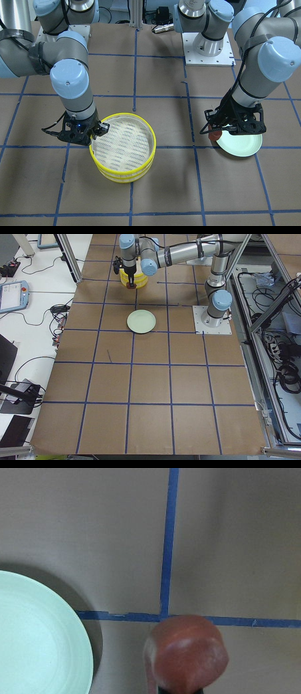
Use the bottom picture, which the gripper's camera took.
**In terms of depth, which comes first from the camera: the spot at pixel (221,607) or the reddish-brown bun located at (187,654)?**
It's the reddish-brown bun located at (187,654).

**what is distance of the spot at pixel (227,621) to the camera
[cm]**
36 cm or so.

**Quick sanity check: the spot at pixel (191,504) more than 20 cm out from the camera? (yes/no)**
Yes.

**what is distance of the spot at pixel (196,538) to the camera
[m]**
The spot at pixel (196,538) sits about 0.34 m away.

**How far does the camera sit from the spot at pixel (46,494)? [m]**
Depth: 0.32 m.

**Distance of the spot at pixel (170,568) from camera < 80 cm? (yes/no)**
Yes.

